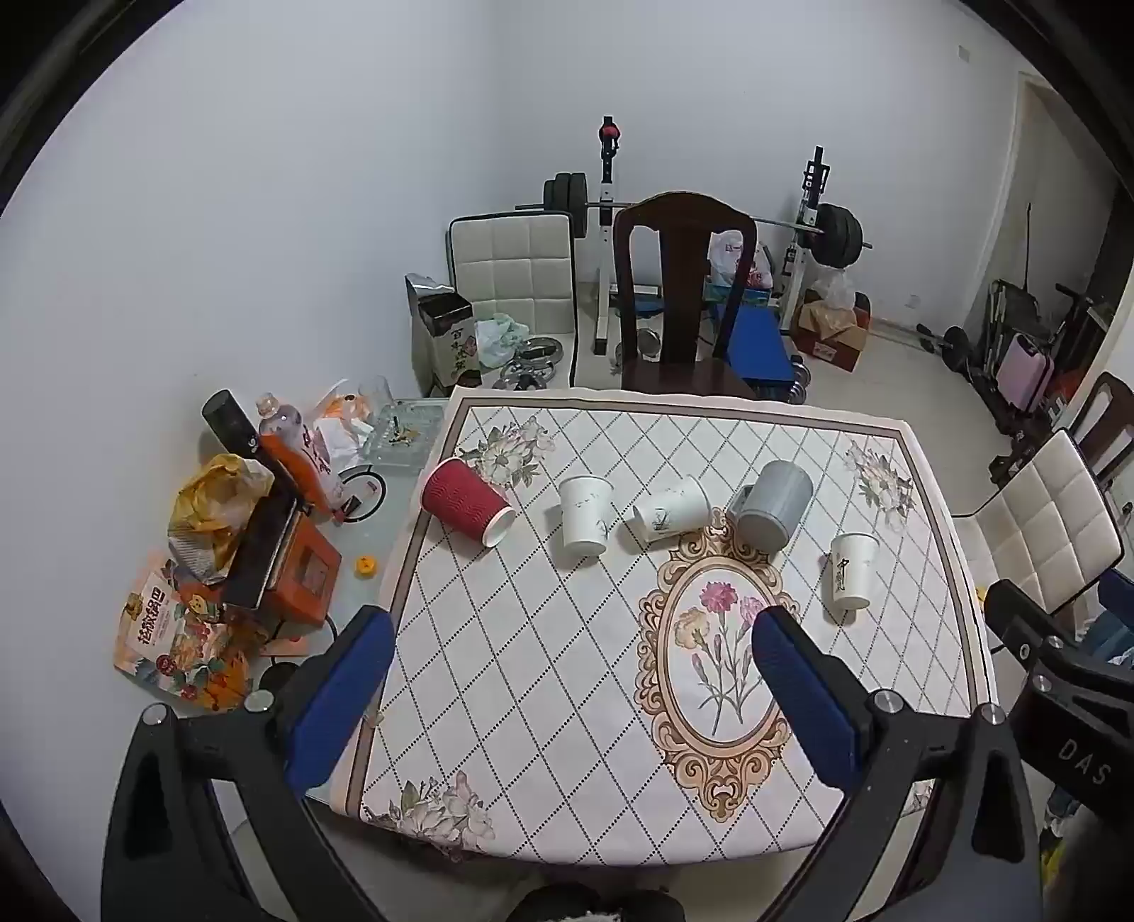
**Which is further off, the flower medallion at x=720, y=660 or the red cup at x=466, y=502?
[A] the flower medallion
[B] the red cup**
B

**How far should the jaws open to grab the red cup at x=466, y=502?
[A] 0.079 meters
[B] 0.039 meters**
A

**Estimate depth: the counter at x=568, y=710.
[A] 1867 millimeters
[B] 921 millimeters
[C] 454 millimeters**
C

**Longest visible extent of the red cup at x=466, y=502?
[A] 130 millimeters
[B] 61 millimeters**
A

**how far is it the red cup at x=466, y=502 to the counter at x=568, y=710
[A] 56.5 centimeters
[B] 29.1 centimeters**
B

